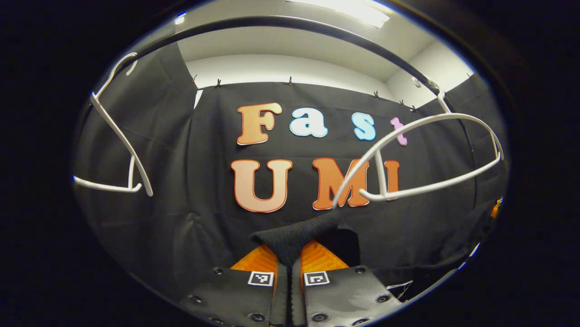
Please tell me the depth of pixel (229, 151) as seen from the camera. Its depth is about 755 mm.
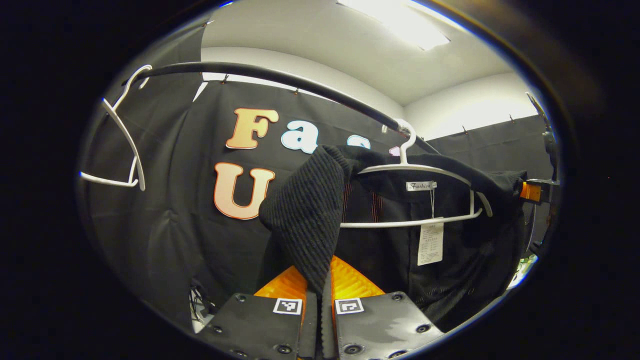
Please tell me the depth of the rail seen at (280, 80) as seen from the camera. Its depth is about 150 mm.
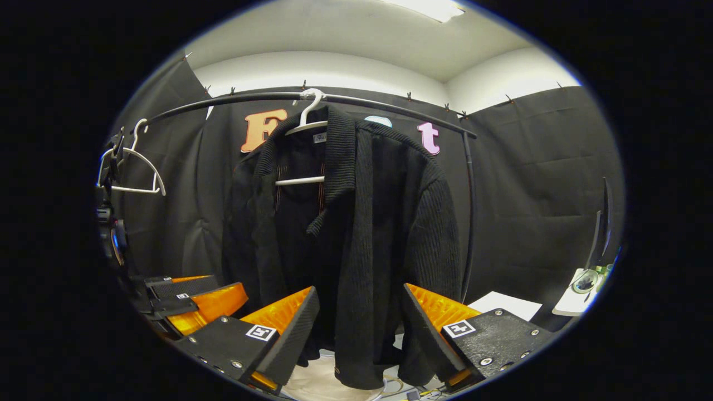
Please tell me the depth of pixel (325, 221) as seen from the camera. Its depth is about 195 mm.
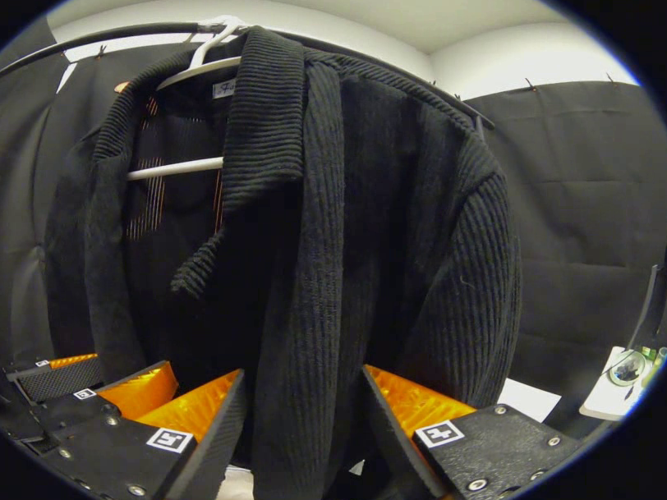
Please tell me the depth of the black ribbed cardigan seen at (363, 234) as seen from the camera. Its depth is about 132 mm.
